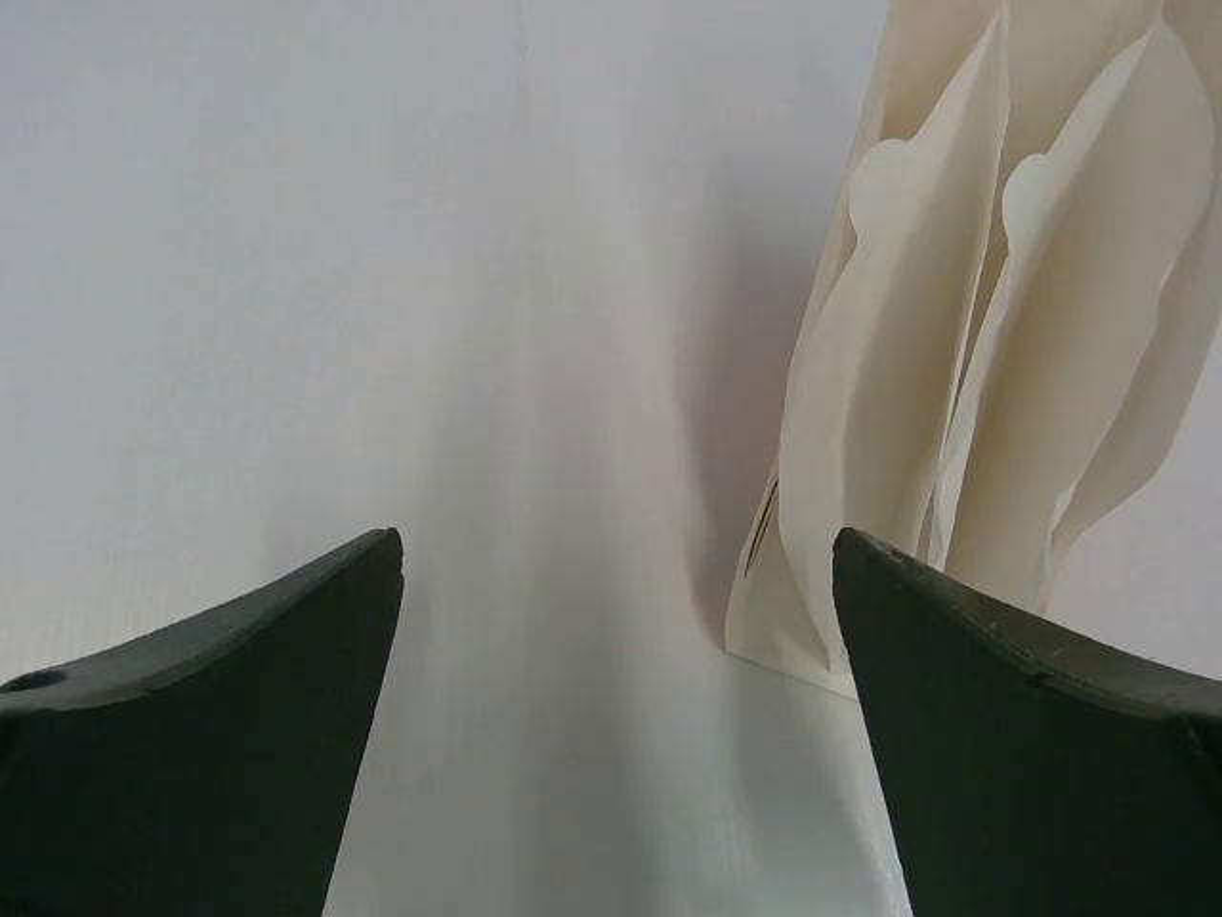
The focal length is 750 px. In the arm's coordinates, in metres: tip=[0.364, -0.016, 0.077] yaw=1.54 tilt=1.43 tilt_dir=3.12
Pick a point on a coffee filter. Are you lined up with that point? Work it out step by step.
Coffee filter: pixel (993, 325)
Going straight down, the gripper lands at: (632, 637)
Offset right in the image ≈ 0.072 m
Offset up in the image ≈ 0.027 m
Image right, in the arm's axes = (cos(yaw), sin(yaw)) = (cos(1.54), sin(1.54)) = (0.031, 1.000)
Image up, in the arm's axes = (-sin(yaw), cos(yaw)) = (-1.000, 0.031)
Move = offset right · image right + offset up · image up = 0.072 · (0.031, 1.000) + 0.027 · (-1.000, 0.031) = (-0.025, 0.073) m
Goal = tip + move = (0.364, -0.016) + (-0.025, 0.073) = (0.339, 0.057) m
Length of the move = √((-0.025)² + 0.073²) = 0.077 m
Lined up (within 0.02 m)? 0.077 ≥ 0.02, so no
